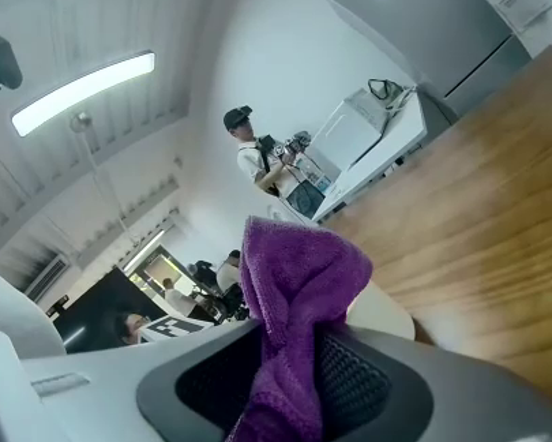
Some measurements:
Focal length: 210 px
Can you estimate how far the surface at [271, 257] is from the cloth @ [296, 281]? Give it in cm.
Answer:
1.8 centimetres
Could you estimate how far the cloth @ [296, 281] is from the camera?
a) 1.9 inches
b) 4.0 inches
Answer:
b
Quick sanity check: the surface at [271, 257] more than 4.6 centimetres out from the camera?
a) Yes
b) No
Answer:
a
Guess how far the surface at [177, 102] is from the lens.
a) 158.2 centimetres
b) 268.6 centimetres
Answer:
b
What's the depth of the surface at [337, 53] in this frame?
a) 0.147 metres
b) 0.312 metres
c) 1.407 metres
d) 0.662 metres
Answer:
c
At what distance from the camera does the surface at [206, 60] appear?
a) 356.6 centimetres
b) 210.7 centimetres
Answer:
b
